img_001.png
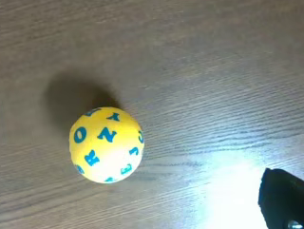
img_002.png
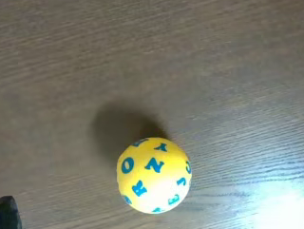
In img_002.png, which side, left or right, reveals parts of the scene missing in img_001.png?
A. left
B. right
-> A
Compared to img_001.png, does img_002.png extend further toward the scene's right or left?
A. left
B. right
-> A
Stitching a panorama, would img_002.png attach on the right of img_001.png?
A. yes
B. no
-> B
